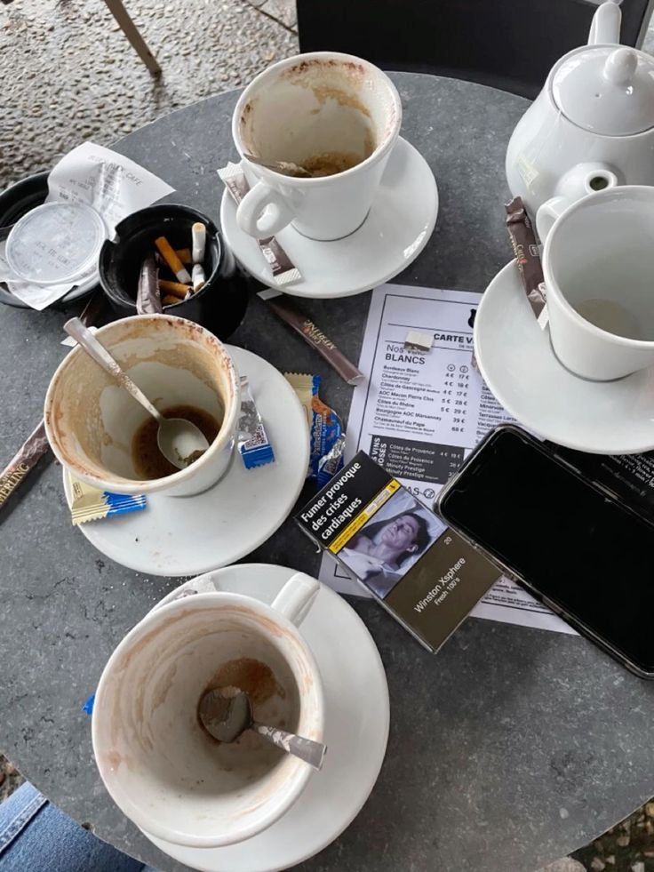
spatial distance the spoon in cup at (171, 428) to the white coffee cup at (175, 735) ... 6.1 inches
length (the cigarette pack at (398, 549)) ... 3.8 inches
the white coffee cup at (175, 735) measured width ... 4.0 inches
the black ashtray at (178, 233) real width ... 3.3 inches
